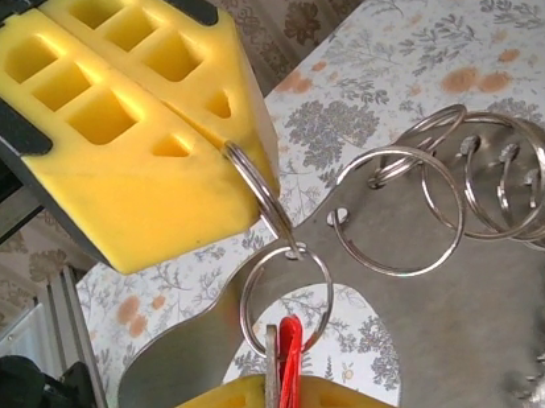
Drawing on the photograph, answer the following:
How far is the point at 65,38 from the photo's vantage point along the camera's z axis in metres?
0.104

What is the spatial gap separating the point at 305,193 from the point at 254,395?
536mm

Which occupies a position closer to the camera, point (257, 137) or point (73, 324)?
point (257, 137)

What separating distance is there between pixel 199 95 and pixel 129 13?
0.093 feet

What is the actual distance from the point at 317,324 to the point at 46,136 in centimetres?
42.8

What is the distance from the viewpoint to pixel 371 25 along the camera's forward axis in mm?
742

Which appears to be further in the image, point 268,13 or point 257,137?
point 268,13

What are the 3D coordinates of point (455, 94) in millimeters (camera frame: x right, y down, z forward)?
(203, -121, 569)

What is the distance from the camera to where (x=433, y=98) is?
585mm

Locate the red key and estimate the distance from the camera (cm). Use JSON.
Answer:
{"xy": [288, 355], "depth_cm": 8.0}

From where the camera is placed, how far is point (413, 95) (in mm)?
607

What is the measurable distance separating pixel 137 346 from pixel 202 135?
0.581m

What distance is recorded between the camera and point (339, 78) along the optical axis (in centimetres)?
71.1

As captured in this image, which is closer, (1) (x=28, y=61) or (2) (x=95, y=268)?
(1) (x=28, y=61)

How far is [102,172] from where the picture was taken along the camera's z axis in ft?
0.293

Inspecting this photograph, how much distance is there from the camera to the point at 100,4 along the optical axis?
0.368ft

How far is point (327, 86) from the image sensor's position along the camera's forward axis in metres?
0.717

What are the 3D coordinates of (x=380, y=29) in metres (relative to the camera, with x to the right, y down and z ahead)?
(0.152, -0.245, 0.724)
